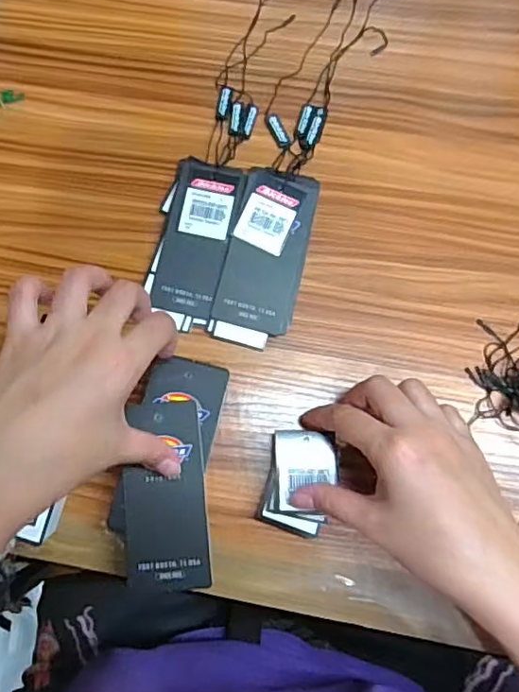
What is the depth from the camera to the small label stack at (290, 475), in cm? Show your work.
Opposite edges: (313, 431), (292, 533)
True span across the view: about 6.6 cm
Span in the image = sqrt((313 - 292)^2 + (533 - 431)^2) = 104 px
Focal length: about 580 px
Distance from the camera = focal length * true span / span in the image = 580 * 6.6 / 104 = 36.8 cm
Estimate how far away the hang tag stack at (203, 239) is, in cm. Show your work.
Opposite edges: (212, 164), (172, 314)
True span across the view: about 10.9 cm
Span in the image = sqrt((212 - 172)^2 + (314 - 164)^2) = 155 px
Distance from the camera = focal length * true span / span in the image = 580 * 10.9 / 155 = 40.8 cm
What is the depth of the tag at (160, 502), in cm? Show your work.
Opposite edges: (157, 402), (170, 589)
True span across the view: about 11.3 cm
Span in the image = sqrt((170 - 157)^2 + (589 - 402)^2) = 187 px
Distance from the camera = focal length * true span / span in the image = 580 * 11.3 / 187 = 35.0 cm
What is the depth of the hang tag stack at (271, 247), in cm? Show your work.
Opposite edges: (283, 172), (243, 345)
True span across the view: about 12.4 cm
Span in the image = sqrt((283 - 243)^2 + (345 - 172)^2) = 178 px
Distance from the camera = focal length * true span / span in the image = 580 * 12.4 / 178 = 40.4 cm
